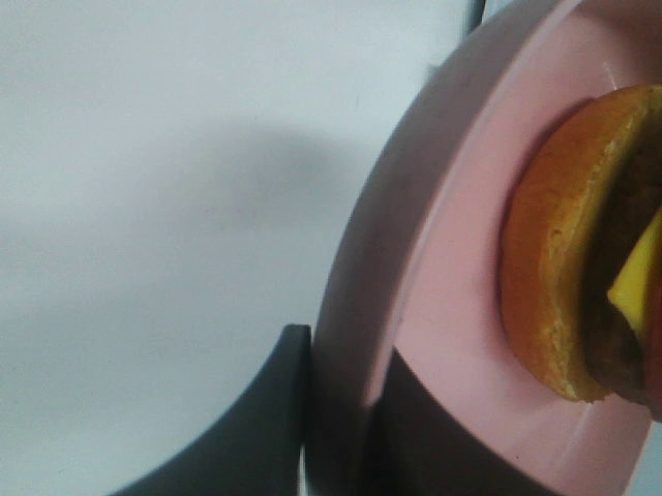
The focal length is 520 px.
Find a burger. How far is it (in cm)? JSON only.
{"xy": [559, 269], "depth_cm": 13.6}
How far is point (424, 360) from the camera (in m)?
0.136
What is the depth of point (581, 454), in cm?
18.7
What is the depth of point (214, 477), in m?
0.061
